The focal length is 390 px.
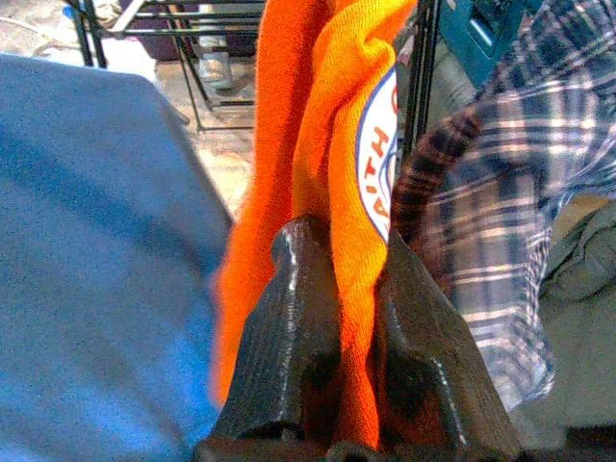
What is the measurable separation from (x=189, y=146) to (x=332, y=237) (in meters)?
0.294

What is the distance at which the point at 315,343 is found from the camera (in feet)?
0.188

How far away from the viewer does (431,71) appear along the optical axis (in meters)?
0.729

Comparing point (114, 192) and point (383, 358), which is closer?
point (383, 358)

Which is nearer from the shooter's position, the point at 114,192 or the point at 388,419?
the point at 388,419

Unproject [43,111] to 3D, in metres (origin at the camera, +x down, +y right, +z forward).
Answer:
(-0.072, -0.166, 0.245)

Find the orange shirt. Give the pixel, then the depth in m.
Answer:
[327, 145], 0.077 m

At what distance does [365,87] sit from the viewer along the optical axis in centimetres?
7.0

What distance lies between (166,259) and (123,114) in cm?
13.1

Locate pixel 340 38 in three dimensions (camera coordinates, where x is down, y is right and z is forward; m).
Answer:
(-0.034, 0.006, 0.070)

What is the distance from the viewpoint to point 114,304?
0.329 m

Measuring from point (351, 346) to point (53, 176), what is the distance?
27.1 cm

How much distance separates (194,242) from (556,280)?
0.533 m

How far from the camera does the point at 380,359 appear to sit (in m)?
0.062

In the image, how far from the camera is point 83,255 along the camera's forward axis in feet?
0.975

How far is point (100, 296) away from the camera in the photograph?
1.044 feet

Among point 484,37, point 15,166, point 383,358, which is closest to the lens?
point 383,358

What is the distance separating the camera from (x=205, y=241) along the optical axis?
0.378m
